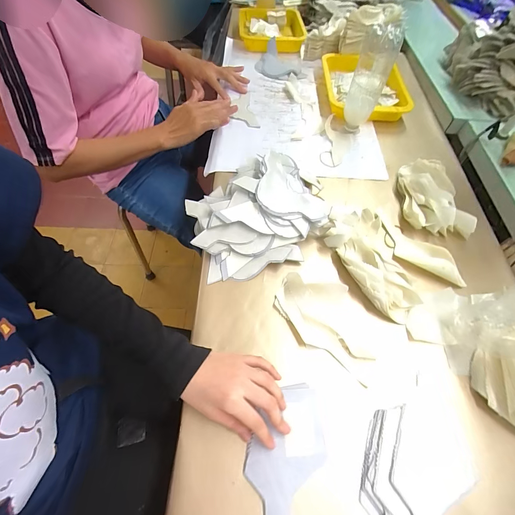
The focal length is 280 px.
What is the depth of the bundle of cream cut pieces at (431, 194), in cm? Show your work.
Endpoints: (416, 159), (466, 239)
Physical size ≈ 17.5 cm
Size in pixels = √((466 - 416)² + (239 - 159)²) = 94 px
Distance from the camera = focal length × physical size / size in pixels = 280 × 17.5 / 94 = 52.1 cm
